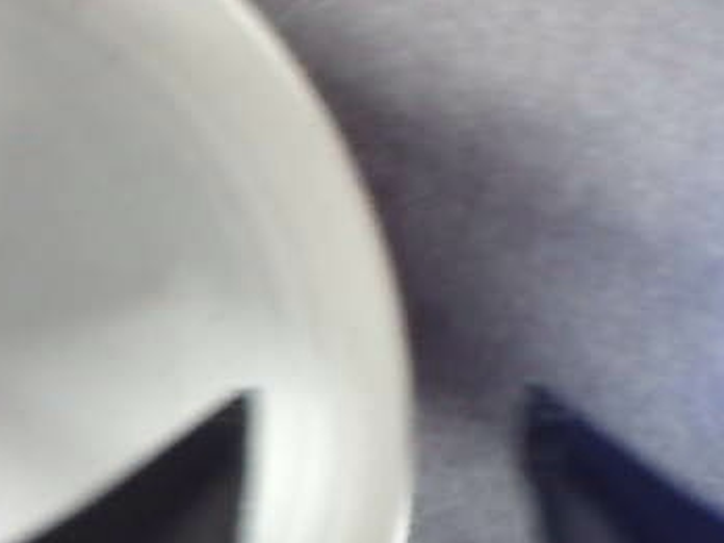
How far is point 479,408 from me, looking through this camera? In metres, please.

0.17 metres

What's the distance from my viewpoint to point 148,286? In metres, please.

0.17 metres

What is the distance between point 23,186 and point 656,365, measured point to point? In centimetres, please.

12 centimetres

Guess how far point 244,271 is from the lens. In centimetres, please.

16 centimetres

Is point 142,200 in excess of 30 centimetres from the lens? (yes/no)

no

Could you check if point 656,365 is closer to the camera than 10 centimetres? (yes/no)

no

